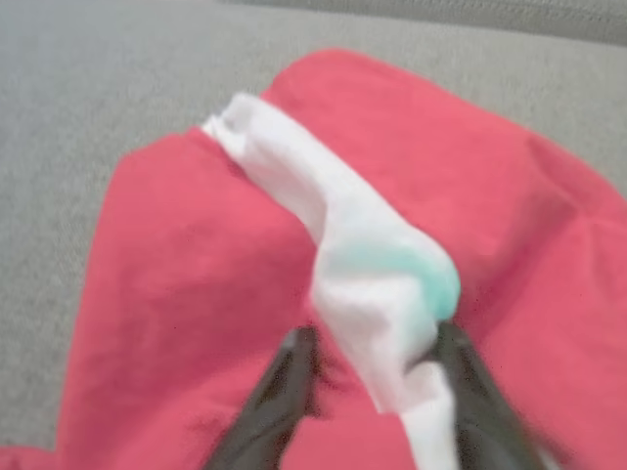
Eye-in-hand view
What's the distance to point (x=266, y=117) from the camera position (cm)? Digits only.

13.0

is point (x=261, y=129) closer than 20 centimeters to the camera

Yes.

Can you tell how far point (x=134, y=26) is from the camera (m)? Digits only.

0.262

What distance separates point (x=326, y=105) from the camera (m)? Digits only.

0.137

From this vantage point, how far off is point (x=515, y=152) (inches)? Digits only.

4.7

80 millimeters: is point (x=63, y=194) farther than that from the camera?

Yes.

